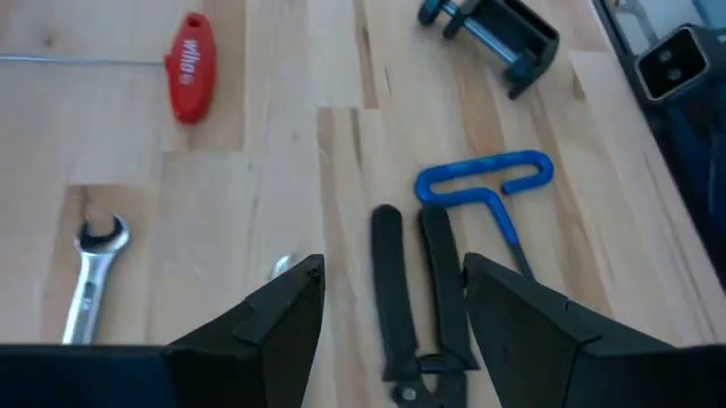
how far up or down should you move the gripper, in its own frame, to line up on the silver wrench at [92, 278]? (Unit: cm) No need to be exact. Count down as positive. 3
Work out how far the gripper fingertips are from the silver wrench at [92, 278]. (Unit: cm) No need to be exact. 15
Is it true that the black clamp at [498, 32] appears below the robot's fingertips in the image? no
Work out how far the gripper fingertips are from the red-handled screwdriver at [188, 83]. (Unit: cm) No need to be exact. 17
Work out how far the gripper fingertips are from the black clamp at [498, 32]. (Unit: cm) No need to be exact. 24
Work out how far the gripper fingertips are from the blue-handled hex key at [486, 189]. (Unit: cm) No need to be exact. 14
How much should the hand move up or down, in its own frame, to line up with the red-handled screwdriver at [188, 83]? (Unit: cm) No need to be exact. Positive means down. -5
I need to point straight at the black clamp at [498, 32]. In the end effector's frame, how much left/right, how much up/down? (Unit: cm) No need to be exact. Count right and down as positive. 9, -9
